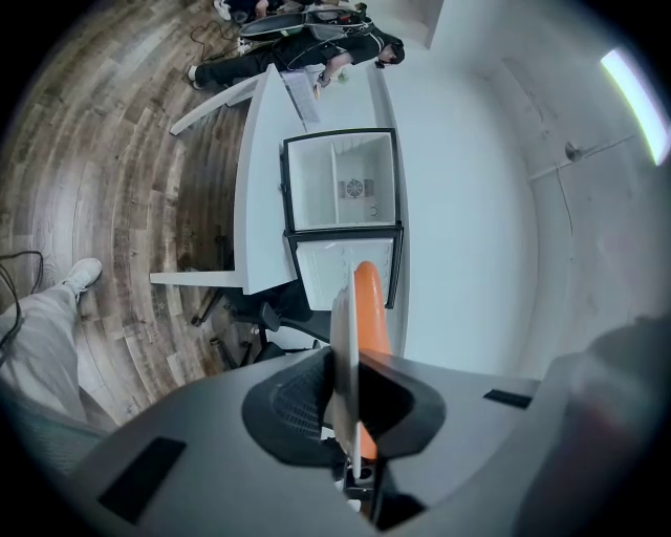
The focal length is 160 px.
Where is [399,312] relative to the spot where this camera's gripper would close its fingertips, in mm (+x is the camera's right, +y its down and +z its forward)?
(527, 313, 1164)

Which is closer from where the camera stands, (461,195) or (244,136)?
(244,136)

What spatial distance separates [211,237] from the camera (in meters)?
0.950

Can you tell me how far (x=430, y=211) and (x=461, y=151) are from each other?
803 mm

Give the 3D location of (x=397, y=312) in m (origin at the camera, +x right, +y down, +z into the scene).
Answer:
(0.517, 0.366, 1.277)

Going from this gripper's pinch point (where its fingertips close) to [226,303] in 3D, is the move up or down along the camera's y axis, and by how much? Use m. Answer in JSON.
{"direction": "down", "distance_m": 0.181}

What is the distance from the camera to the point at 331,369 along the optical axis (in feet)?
0.337

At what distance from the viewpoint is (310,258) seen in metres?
0.642

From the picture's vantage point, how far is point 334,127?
113.8 centimetres

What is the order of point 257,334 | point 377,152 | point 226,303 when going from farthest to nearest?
point 257,334
point 226,303
point 377,152

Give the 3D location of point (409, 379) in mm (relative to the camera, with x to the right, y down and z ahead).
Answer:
(34, 51, 61)

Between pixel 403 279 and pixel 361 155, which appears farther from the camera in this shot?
pixel 403 279

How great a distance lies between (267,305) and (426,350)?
4.589 ft

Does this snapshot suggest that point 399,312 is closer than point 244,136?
No

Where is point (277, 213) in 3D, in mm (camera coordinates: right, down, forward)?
(-236, -220, 584)

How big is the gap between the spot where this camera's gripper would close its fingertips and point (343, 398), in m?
0.040

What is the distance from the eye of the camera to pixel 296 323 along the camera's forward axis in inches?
39.92

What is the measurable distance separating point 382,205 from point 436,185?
84.1 centimetres

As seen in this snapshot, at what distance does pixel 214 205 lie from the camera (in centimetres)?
95.7

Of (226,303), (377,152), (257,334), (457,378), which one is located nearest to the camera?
(457,378)

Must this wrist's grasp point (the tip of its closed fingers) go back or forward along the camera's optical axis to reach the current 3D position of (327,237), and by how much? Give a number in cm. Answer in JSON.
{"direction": "forward", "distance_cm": 49.3}

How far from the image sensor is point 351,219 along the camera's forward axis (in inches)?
32.22

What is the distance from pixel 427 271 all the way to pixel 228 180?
1.794m

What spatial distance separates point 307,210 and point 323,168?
0.236 m

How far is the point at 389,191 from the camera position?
60.6 centimetres

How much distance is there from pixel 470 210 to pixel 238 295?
72.48 inches

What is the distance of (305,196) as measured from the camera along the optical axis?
76.6 cm
